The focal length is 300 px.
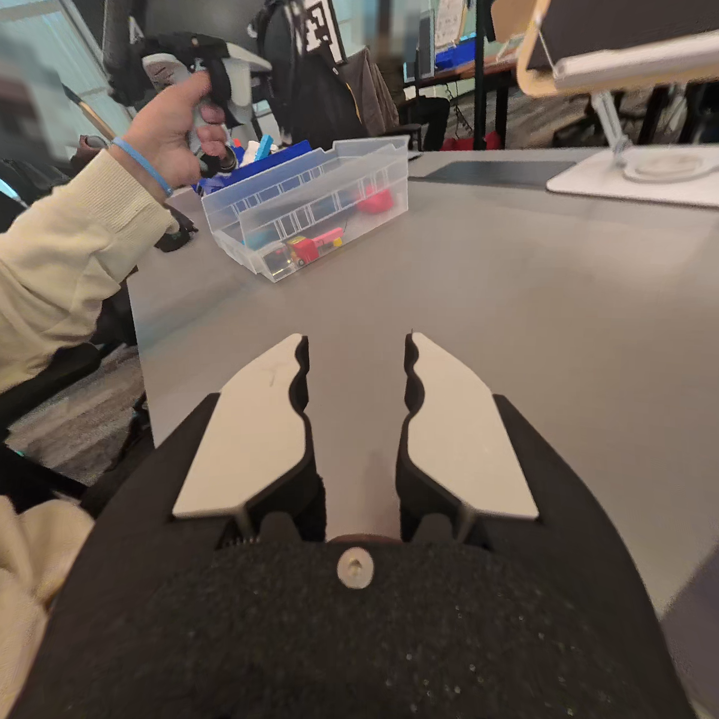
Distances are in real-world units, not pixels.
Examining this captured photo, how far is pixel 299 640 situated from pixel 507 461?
0.055 meters

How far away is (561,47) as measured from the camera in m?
0.333

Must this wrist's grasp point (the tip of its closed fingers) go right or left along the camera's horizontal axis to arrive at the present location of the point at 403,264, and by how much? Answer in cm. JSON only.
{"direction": "right", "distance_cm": 5.7}

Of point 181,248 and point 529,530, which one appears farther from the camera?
point 181,248

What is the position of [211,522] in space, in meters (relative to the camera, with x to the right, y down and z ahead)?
(-0.029, 0.032, 0.059)

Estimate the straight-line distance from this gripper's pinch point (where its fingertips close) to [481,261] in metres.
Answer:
0.265

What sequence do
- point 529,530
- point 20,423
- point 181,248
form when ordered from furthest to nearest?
point 20,423 → point 181,248 → point 529,530

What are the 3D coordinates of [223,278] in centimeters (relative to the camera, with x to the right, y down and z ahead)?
(-22.7, -13.4, 50.1)

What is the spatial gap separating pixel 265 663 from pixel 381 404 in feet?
0.652

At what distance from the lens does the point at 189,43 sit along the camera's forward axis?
1.090 ft

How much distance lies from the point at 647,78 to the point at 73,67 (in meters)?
5.484

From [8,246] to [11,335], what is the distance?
0.099 metres

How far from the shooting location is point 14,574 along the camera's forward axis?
21.3 centimetres

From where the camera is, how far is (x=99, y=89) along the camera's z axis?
3.512 meters

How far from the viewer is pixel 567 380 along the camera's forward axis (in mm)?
211

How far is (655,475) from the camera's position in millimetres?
159

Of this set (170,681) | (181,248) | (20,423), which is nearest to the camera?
(170,681)

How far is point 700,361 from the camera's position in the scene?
19.7 centimetres

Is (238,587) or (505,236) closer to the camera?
(238,587)

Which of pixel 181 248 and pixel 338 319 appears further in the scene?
pixel 181 248

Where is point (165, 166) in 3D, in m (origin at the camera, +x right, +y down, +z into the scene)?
(-0.235, -0.234, 0.366)

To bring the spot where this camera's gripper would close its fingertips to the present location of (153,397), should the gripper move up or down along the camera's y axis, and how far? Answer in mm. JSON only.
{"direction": "down", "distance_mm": 50}

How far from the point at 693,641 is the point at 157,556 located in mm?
192

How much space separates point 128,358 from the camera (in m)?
1.811

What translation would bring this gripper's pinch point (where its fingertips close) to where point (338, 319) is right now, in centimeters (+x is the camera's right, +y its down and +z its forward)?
(-2.2, -3.4, 18.9)

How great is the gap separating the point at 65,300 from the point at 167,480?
44.4cm

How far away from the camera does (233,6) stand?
9.038 feet
